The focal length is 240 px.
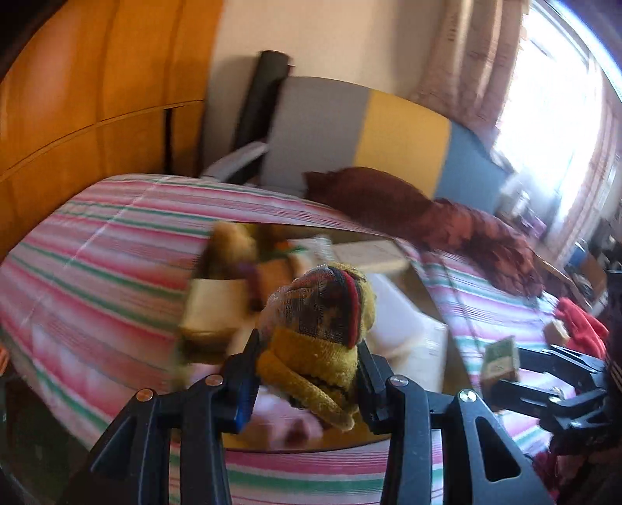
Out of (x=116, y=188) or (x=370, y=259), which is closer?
(x=370, y=259)

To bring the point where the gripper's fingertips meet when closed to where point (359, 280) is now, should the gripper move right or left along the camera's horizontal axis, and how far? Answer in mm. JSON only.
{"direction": "right", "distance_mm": 23}

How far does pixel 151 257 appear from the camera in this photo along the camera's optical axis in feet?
0.988

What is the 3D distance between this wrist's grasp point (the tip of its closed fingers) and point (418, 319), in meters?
0.127

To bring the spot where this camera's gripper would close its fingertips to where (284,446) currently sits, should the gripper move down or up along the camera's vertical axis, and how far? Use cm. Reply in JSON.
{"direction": "down", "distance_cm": 8.0}

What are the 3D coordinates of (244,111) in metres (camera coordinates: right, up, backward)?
(-0.283, 0.744, -0.904)

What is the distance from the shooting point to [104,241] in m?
0.299

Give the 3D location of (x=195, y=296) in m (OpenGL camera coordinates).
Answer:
(-0.108, -0.024, -0.216)

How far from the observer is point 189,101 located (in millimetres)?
877

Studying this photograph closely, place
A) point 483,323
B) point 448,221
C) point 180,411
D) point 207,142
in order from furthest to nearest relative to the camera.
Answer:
1. point 207,142
2. point 448,221
3. point 483,323
4. point 180,411

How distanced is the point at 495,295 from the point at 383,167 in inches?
26.96

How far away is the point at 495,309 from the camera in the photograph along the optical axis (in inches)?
14.72

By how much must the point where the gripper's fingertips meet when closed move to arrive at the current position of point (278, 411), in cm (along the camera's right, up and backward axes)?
(-1.9, -6.0, -1.2)

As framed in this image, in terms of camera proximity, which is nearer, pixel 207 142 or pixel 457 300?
pixel 457 300

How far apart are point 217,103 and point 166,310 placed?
130.8 centimetres

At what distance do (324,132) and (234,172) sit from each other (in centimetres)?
43.0

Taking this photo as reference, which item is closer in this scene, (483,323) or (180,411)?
(180,411)

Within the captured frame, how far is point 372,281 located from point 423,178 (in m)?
0.869

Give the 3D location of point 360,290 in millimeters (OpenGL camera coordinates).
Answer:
(22, -8, -95)

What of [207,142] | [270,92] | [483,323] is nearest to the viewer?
[483,323]

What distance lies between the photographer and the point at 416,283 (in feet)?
0.961

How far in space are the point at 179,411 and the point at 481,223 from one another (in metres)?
0.615

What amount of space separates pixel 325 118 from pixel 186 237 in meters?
0.798

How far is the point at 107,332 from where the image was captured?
0.650ft

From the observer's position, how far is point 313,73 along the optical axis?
2.915 ft

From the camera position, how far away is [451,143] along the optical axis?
2.583 ft

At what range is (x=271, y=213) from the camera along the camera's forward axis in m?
0.443
